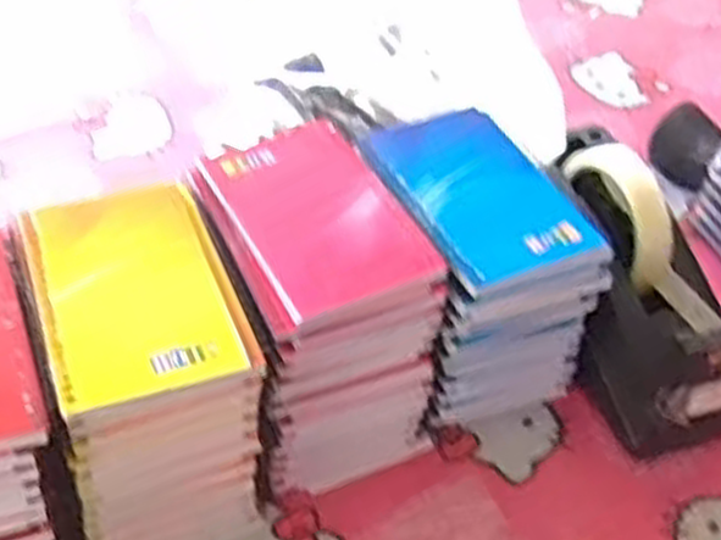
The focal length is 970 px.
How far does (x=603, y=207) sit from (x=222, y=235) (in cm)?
24.1

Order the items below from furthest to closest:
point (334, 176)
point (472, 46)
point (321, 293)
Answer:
1. point (472, 46)
2. point (334, 176)
3. point (321, 293)

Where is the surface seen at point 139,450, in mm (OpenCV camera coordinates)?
(-104, 85, 449)

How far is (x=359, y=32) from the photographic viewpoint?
2.200 ft

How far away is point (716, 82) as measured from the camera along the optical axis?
87.7 cm

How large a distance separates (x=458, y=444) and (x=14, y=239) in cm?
27.9

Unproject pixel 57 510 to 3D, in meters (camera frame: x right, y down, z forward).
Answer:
(-0.139, 0.110, 0.438)

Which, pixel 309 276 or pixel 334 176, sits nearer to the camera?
pixel 309 276

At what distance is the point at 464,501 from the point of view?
55.0 cm

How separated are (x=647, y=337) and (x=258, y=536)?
9.76 inches

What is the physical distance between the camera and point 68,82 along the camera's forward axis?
809 mm

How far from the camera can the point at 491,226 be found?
0.51 m

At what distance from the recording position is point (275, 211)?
502mm

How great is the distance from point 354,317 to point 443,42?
0.819ft

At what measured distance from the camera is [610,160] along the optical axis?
584mm

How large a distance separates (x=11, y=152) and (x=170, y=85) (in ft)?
0.48

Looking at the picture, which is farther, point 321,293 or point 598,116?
point 598,116

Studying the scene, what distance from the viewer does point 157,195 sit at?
49.7 cm

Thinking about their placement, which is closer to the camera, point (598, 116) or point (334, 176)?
point (334, 176)

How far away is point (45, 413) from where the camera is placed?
1.321 ft

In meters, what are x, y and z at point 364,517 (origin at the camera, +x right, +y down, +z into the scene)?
(0.002, 0.138, 0.539)

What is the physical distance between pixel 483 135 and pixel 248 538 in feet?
0.87

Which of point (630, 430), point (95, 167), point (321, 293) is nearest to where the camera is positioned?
point (321, 293)
